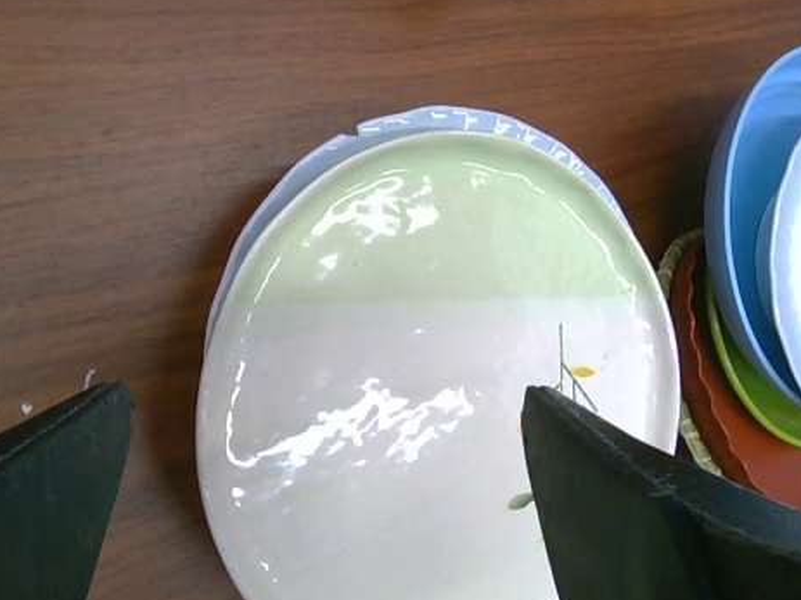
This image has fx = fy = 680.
> Please say if the white plate at <410, 293> is on the left or right of the tool.
right
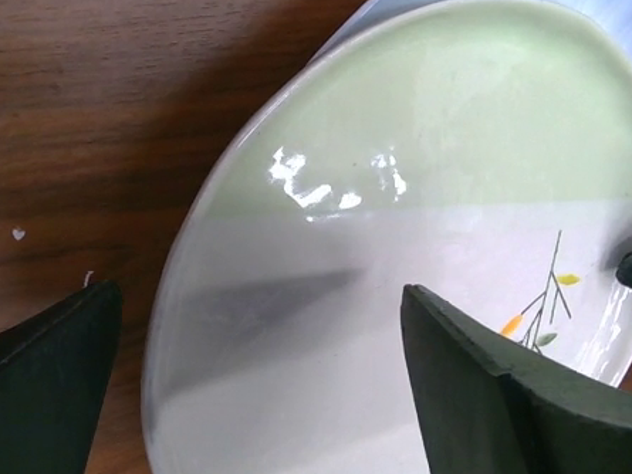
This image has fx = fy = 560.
> Please say if the white plate at <469, 151> is on the left or right of the tool.
right
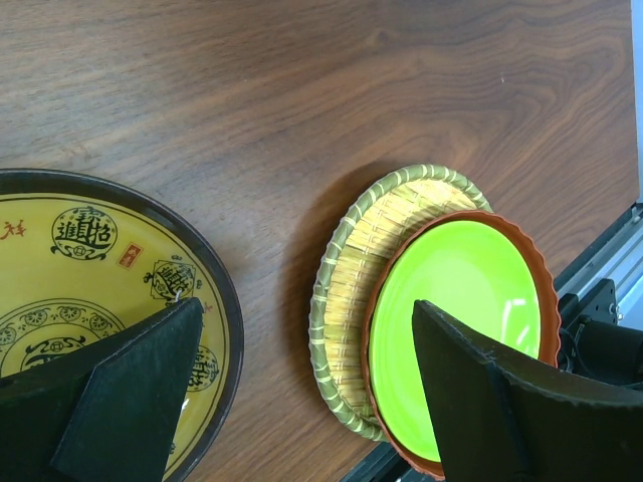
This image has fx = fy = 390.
> Please say if the yellow patterned plate at <96, 256> is on the left or right of the tool.
left
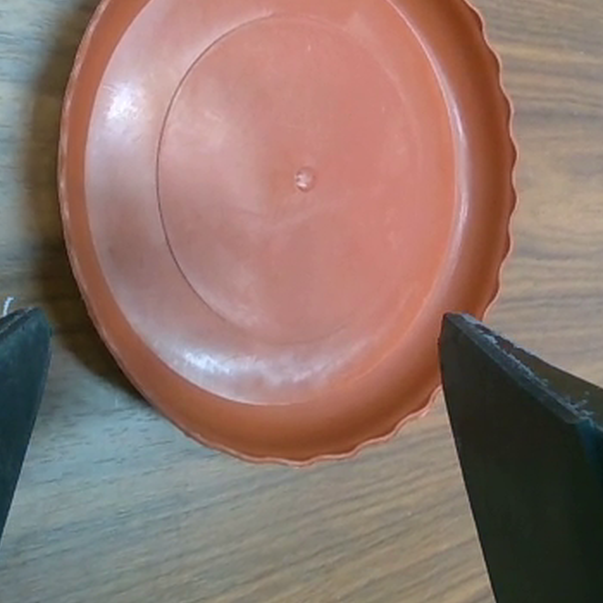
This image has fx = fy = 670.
> Please say if the red-orange plate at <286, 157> is on the left or right of the tool.
right
